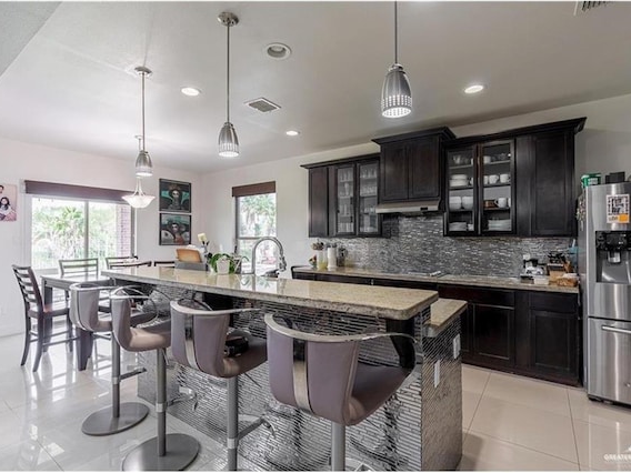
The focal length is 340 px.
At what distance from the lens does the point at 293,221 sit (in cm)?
558

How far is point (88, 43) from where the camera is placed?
2295 mm

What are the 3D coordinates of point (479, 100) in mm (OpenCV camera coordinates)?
(1571, -1305, 3284)

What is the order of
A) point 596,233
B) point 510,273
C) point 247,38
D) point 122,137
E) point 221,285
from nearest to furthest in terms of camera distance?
point 221,285 → point 247,38 → point 596,233 → point 510,273 → point 122,137

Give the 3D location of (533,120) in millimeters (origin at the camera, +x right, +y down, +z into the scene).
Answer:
(2307, -1227, 3622)

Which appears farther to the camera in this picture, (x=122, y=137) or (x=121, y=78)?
(x=122, y=137)

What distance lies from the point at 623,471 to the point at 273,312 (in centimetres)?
218

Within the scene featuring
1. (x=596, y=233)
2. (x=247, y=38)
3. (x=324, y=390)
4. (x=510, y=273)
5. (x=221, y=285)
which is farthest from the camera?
(x=510, y=273)

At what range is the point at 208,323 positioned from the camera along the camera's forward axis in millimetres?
1532

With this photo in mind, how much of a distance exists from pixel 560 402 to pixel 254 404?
8.03 ft

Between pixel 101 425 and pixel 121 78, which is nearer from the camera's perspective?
pixel 101 425

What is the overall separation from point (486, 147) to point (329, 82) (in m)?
1.89

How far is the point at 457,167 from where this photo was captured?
3.85 metres

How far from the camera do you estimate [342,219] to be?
475 cm

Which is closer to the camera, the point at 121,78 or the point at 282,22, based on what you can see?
the point at 282,22

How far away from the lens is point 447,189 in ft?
12.7

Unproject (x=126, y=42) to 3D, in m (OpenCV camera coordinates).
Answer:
(-1.27, -1.30, 2.28)

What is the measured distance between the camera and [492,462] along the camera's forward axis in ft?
6.61

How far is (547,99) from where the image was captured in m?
3.26

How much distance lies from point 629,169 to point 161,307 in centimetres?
434

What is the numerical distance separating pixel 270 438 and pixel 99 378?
215 cm

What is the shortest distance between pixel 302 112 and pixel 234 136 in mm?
1383

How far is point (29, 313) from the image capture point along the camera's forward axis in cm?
353
